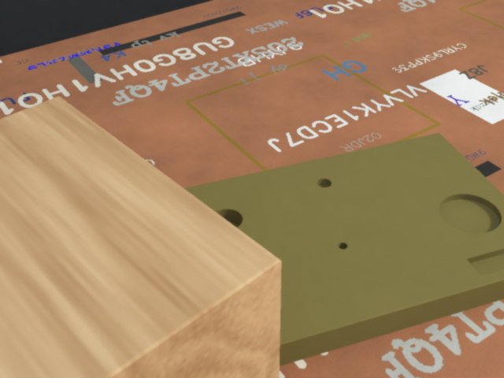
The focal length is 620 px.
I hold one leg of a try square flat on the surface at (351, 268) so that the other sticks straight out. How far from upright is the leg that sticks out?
~0 degrees

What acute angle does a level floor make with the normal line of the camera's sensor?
~39 degrees

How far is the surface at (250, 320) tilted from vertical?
~0 degrees

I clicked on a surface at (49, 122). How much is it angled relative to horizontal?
~0 degrees

